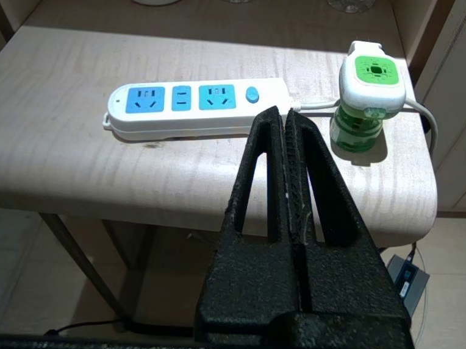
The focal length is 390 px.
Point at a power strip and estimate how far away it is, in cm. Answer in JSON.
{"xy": [171, 109], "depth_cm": 36.7}
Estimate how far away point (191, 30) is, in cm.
49.3
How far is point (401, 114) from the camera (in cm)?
41.0
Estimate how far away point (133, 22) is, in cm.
50.0
